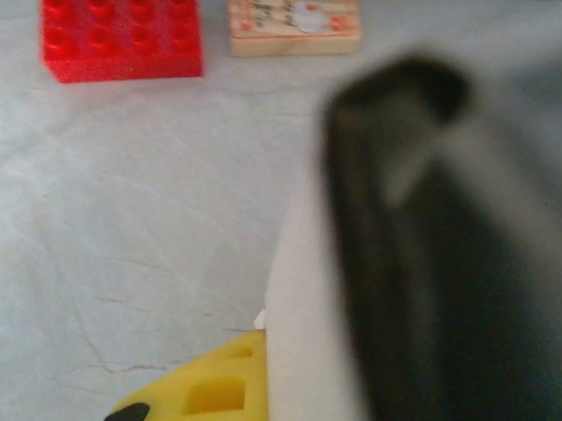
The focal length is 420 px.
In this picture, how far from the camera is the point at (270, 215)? Approximately 18.4 cm
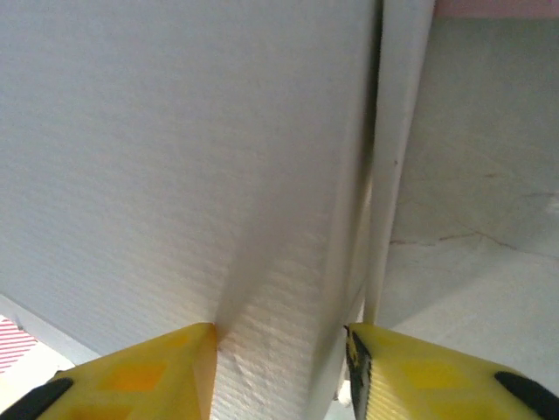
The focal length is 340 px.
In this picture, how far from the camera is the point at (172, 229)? Approximately 10.0 cm
